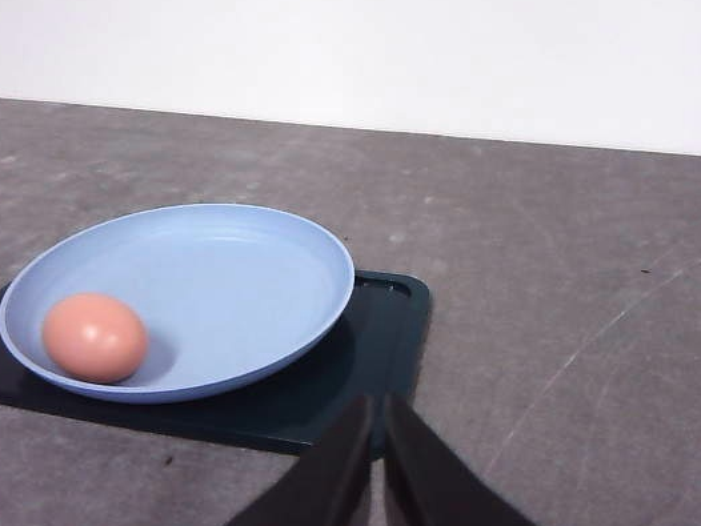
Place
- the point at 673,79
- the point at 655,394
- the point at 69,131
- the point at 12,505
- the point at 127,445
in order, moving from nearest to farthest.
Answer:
the point at 12,505 < the point at 127,445 < the point at 655,394 < the point at 673,79 < the point at 69,131

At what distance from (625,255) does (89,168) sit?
0.50 metres

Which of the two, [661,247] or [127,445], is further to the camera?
[661,247]

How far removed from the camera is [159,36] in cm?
73.8

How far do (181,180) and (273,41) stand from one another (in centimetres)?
22.9

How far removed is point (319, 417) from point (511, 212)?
305 mm

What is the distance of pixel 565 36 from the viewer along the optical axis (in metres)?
0.64

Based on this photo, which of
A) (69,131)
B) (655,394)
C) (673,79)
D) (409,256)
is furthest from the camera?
(69,131)

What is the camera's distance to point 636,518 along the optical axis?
10.10 inches

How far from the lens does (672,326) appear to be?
0.38 metres

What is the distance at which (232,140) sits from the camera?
0.69 m

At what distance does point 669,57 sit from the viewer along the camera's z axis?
62.2 cm

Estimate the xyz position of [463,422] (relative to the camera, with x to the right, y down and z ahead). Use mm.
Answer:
(58, 82, 306)

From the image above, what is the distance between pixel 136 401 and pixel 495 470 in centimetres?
17.2

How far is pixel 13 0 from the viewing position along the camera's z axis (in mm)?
757

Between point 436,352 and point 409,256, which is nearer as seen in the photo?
point 436,352

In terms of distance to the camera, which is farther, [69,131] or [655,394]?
[69,131]

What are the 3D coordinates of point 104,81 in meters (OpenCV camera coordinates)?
(-0.312, -0.230, 0.784)

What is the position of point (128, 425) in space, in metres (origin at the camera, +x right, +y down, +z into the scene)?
(-0.109, 0.080, 0.302)

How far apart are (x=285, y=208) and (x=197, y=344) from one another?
8.19 inches

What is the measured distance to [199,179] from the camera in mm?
587

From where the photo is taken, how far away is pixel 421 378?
336mm

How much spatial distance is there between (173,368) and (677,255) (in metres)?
0.38
